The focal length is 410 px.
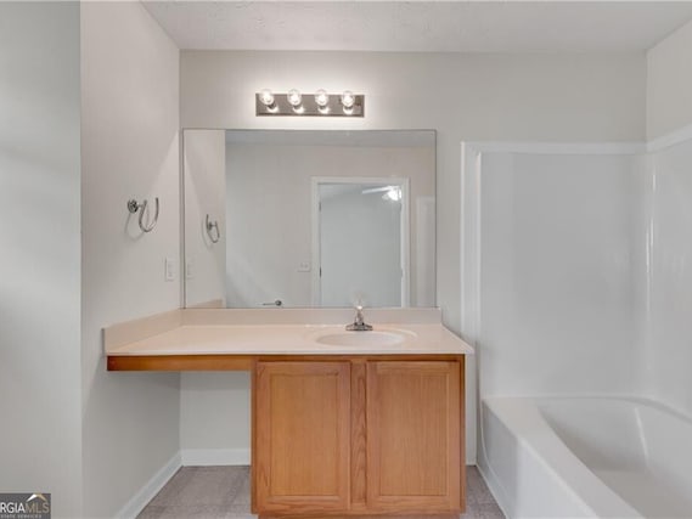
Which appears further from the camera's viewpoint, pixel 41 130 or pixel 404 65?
pixel 404 65

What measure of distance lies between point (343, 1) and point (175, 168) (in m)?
1.22

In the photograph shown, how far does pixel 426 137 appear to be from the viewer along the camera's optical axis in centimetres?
231

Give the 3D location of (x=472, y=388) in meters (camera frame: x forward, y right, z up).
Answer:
(2.28, 0.71, -0.72)

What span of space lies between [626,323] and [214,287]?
2.34m

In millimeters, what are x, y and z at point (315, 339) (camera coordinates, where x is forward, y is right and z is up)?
(2023, -146, -394)

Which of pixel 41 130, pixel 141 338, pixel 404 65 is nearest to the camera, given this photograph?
pixel 41 130

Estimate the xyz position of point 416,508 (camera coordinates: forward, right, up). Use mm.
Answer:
(1703, 296, -1039)

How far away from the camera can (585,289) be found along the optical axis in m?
2.24

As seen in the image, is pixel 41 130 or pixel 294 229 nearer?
pixel 41 130

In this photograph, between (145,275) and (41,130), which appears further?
(145,275)

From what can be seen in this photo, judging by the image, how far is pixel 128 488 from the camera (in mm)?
1866

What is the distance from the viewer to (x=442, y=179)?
232 cm

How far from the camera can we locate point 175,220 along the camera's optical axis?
7.56 feet

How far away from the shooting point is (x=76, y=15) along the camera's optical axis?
1.55m

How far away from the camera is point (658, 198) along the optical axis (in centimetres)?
215

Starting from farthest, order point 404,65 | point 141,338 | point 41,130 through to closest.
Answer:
point 404,65 → point 141,338 → point 41,130

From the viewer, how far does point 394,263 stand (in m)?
2.35

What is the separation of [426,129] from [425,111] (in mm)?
105

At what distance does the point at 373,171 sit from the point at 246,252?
86 centimetres

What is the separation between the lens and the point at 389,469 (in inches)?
67.4

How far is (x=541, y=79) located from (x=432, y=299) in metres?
1.39

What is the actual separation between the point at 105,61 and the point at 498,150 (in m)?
1.92
